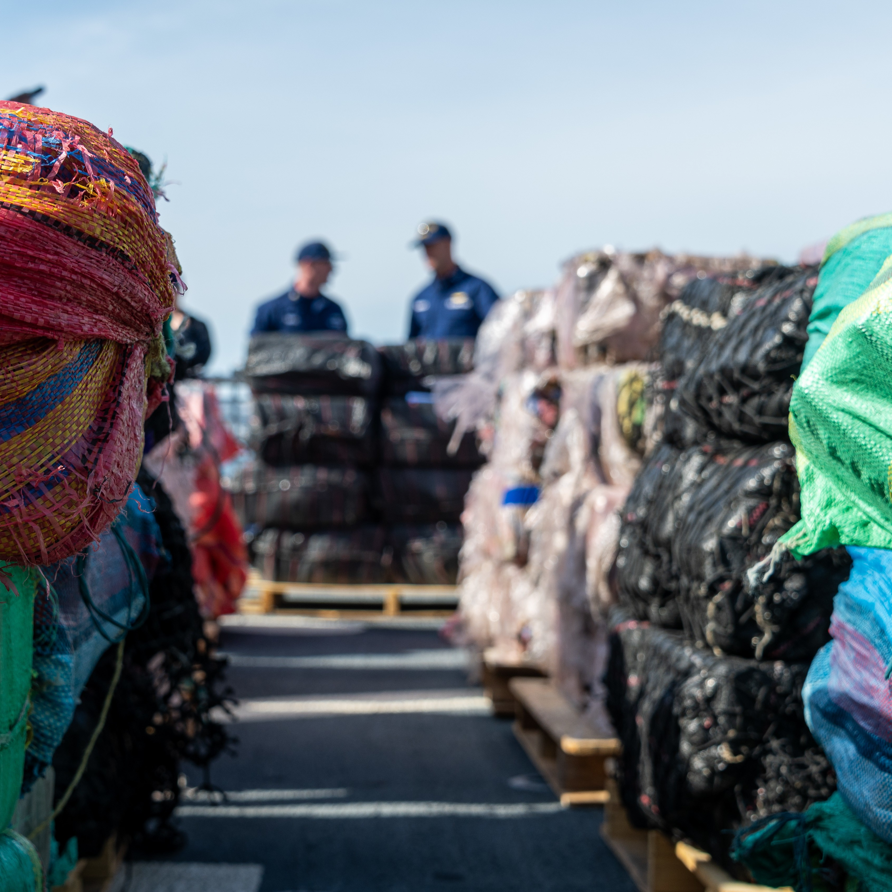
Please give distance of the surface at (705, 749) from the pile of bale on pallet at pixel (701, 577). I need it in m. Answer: distance from the surface at (705, 749) to the pile of bale on pallet at pixel (701, 577) is roughly 0.34 m
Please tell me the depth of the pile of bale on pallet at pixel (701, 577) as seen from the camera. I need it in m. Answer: The camera is separated from the pile of bale on pallet at pixel (701, 577) by 3.32 m.
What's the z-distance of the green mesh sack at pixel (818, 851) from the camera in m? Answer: The green mesh sack at pixel (818, 851) appears at a camera distance of 2.86 m.
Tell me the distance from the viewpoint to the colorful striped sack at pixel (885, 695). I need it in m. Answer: Looking through the camera, the colorful striped sack at pixel (885, 695) is about 2.66 m away.
